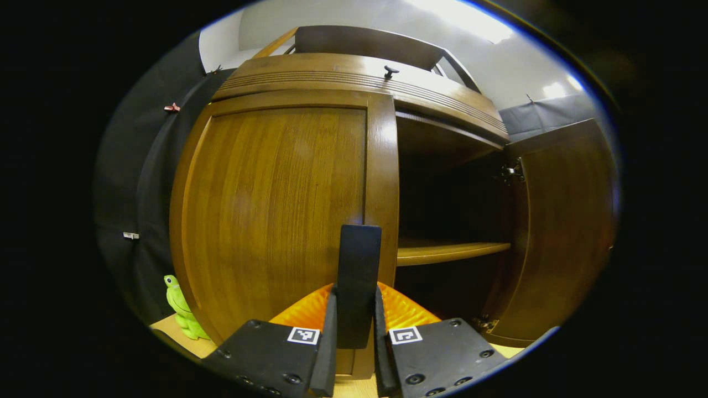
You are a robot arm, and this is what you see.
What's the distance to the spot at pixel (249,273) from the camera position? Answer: 14.1 centimetres.
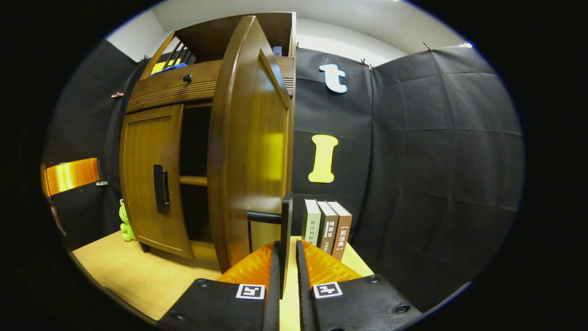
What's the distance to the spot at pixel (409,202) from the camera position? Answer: 70.1 centimetres.
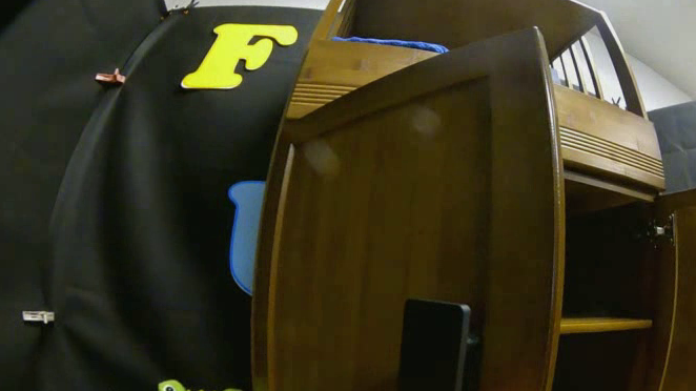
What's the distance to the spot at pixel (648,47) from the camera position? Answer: 144.0 centimetres.
